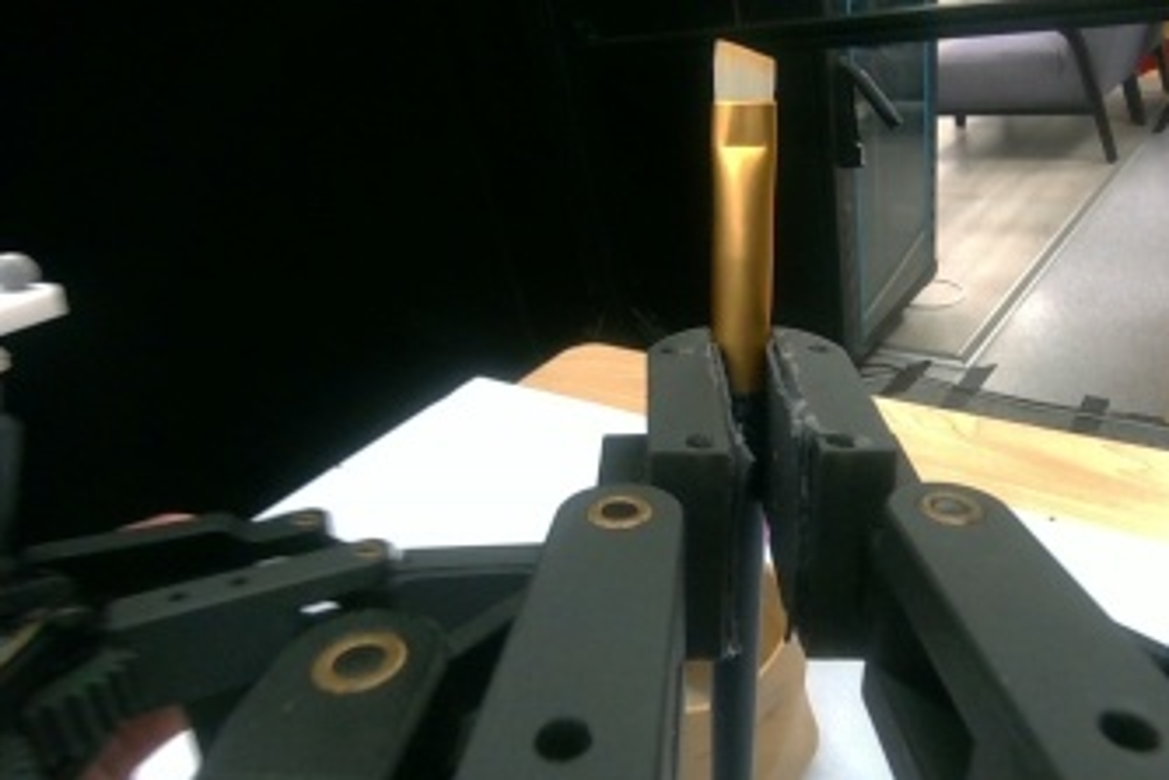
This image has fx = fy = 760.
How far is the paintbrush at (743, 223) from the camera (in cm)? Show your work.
Actual size ≈ 4.5 cm
Edges: (743, 54), (743, 393)
Size in pixels = 393 - 54 = 339 px
Depth = focal length * actual size / size in pixels = 760 * 4.5 / 339 = 10.1 cm
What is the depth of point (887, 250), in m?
1.777
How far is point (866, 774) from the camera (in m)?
0.259
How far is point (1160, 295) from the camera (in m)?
1.967
